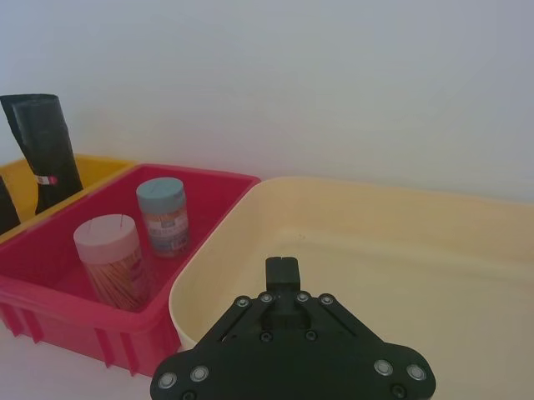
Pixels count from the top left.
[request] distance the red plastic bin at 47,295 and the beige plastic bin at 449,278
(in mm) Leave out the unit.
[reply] 365
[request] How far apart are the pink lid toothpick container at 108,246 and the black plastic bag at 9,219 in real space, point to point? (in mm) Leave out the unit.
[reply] 151
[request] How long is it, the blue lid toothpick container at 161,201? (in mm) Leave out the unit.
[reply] 88
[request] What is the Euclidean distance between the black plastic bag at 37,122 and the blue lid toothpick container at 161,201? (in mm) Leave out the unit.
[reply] 170
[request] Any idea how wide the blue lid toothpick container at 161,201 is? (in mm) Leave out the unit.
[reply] 44
